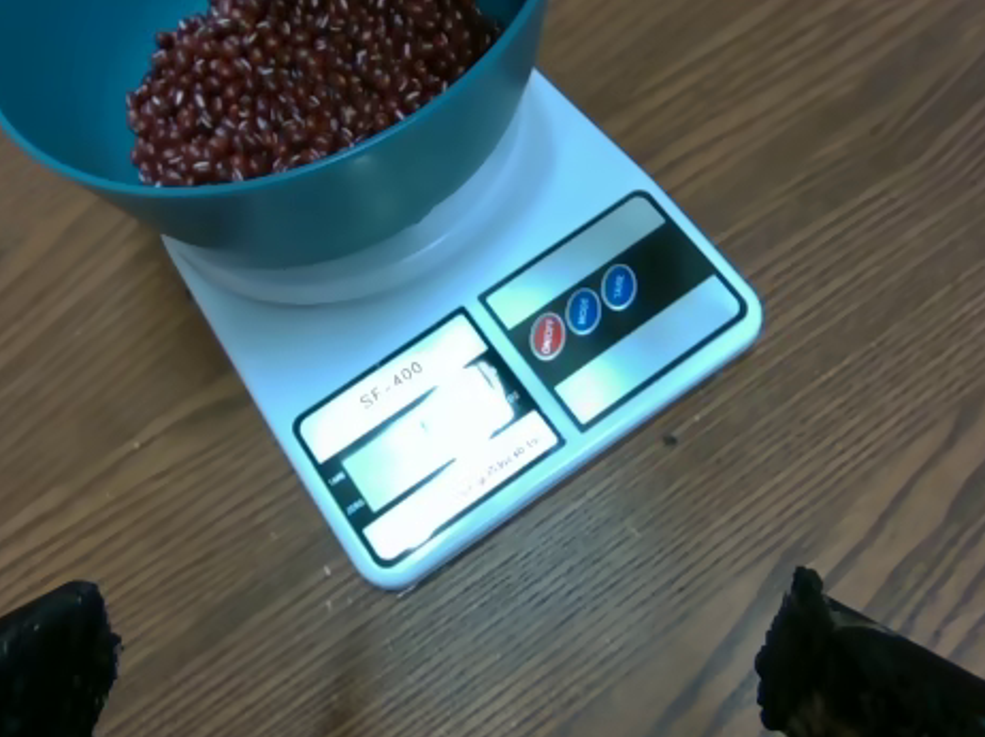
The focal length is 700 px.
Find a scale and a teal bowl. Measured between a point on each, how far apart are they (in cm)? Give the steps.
Scale: pixel (457, 356), depth ~ 22.3 cm
Teal bowl: pixel (62, 45), depth ~ 21.9 cm
Gap across the image ~ 16.0 cm
Depth gap = 22.3 - 21.9 = 0.4 cm
Straight-line distance = sqrt(gap across the image**2 + depth gap**2) = sqrt(16.0**2 + 0.4**2) = 16.0 cm
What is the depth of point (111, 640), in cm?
9.8
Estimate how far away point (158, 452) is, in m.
0.249
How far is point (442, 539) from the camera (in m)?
0.207
